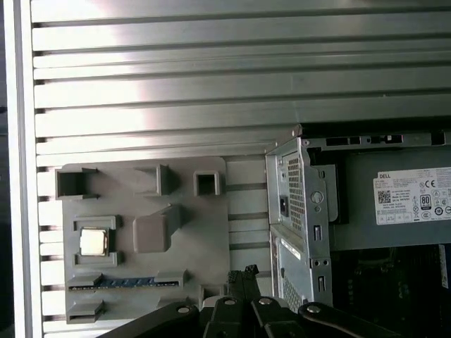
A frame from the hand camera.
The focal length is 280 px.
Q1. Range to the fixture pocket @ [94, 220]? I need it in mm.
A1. 358 mm.

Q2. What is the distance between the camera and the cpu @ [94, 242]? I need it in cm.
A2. 35.4 cm.

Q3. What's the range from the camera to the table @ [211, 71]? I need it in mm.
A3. 385 mm.

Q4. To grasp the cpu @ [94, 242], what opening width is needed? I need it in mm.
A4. 35 mm.

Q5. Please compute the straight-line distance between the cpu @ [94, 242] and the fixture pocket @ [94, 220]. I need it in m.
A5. 0.028 m.

